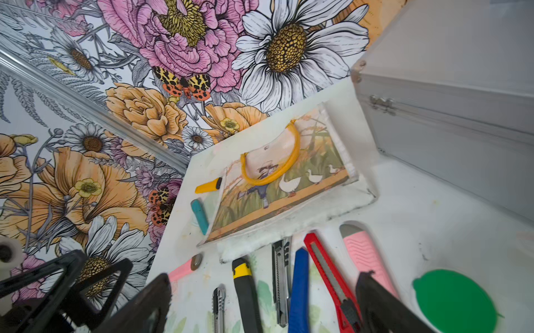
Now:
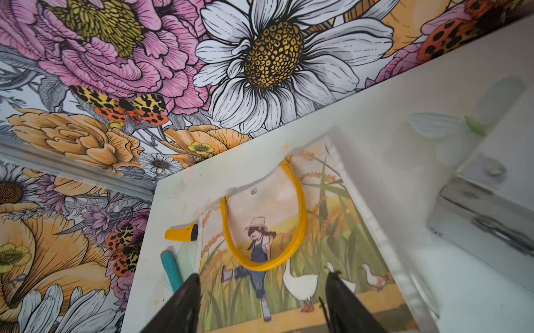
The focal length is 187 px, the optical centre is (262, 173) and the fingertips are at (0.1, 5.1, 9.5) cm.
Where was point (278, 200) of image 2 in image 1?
[282, 149]
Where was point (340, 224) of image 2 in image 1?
[320, 150]
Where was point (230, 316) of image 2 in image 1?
[241, 213]
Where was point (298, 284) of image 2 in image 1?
[288, 184]
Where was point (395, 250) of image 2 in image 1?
[348, 153]
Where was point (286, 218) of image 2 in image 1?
[286, 155]
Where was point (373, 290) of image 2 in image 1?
[332, 175]
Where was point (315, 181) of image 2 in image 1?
[309, 132]
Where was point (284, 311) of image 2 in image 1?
[277, 199]
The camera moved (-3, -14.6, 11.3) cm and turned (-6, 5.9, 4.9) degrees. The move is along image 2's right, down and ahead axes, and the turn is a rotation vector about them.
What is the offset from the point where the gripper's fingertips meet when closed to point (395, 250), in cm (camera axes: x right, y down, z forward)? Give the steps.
Same point in image 1: (348, 153)
Lens distortion: small
With the camera's turn undone = (348, 153) rotated by (6, -5.9, -4.9) degrees = (324, 128)
Shift in y = 128 - 250 = -122 px
Pixels from centre = 128 - 173 = -45 px
Depth = (focal length * move down - pixels from centre * move ahead) / shift = (187 * (-14.6) - (-45) * 11.3) / (-122) = (-2730.2 - (-508.5)) / (-122) = -2221.7 / (-122) = 18.2 cm
Right of the camera ≈ 13.0 cm
Down from the camera ≈ 7.0 cm
From the fingertips = (right, down, depth) - fingertips = (13.0, 7.0, 18.2) - (0.1, 5.1, 9.5) = (12.9, 1.9, 8.7) cm
Between the fingers? no
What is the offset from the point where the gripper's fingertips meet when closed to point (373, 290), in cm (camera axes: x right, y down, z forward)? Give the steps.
Same point in image 1: (332, 175)
Lens distortion: small
With the camera's turn undone = (332, 175) rotated by (6, -5.9, -4.9) degrees = (310, 151)
Shift in y = 151 - 290 = -139 px
Pixels from centre = 151 - 173 = -22 px
Depth = (focal length * move down - pixels from centre * move ahead) / shift = (187 * (-14.6) - (-22) * 11.3) / (-139) = (-2730.2 - (-248.6)) / (-139) = -2481.6 / (-139) = 17.9 cm
Right of the camera ≈ 10.7 cm
Down from the camera ≈ 10.5 cm
From the fingertips = (right, down, depth) - fingertips = (10.7, 10.5, 17.9) - (0.1, 5.1, 9.5) = (10.6, 5.4, 8.4) cm
Between the fingers? no
